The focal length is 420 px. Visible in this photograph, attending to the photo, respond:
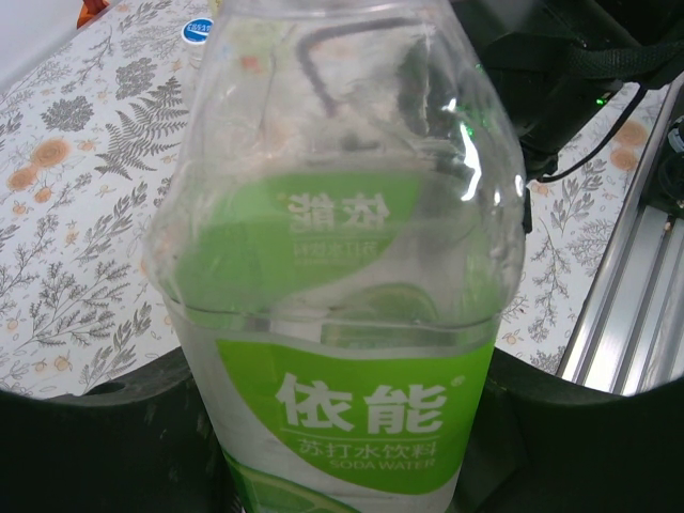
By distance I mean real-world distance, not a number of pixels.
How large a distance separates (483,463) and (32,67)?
2.295 ft

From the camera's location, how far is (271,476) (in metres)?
0.081

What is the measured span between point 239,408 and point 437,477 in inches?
1.61

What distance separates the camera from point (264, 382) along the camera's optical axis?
0.071 metres

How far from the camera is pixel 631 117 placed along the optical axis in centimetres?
47.9

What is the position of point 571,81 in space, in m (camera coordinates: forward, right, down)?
(0.213, 0.120, -0.090)

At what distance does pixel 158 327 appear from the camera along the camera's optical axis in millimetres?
385

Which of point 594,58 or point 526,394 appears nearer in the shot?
point 526,394

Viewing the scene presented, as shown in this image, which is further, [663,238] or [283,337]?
[663,238]

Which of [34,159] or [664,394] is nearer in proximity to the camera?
[664,394]

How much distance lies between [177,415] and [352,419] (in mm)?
30

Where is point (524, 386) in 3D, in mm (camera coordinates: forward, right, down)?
(76, 34, 24)

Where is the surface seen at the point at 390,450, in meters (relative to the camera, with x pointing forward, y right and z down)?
(0.075, 0.009, 0.035)

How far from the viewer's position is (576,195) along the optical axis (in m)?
0.436

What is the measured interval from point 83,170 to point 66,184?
2.3cm

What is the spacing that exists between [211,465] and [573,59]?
0.741 feet

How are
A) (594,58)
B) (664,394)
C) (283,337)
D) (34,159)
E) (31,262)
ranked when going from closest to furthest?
(664,394)
(283,337)
(594,58)
(31,262)
(34,159)

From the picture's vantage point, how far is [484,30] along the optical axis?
182 mm

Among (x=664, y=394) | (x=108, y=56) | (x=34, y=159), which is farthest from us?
(x=108, y=56)

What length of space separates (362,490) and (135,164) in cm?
47.6

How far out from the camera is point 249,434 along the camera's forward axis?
78 mm

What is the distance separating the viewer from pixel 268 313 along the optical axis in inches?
2.70

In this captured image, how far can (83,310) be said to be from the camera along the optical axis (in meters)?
0.394
